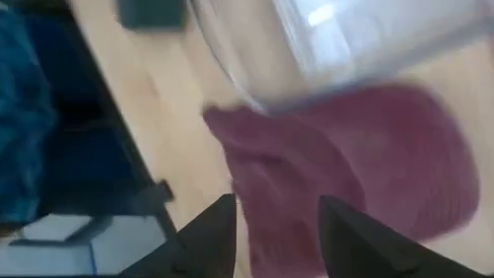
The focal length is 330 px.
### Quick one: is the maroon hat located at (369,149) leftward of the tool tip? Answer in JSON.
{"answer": false}

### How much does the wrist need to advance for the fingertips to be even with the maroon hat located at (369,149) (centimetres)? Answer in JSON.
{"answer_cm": 13.3}

